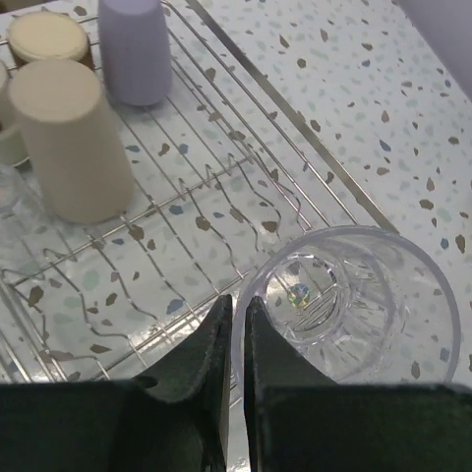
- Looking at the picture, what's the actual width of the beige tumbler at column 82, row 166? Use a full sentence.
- The beige tumbler at column 82, row 166 has a width of 67 mm.
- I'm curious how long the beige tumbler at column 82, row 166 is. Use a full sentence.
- Measured end to end, the beige tumbler at column 82, row 166 is approximately 145 mm.
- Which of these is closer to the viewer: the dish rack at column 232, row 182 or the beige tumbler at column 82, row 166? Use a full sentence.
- Depth-wise, of the dish rack at column 232, row 182 and the beige tumbler at column 82, row 166, the nearer is the beige tumbler.
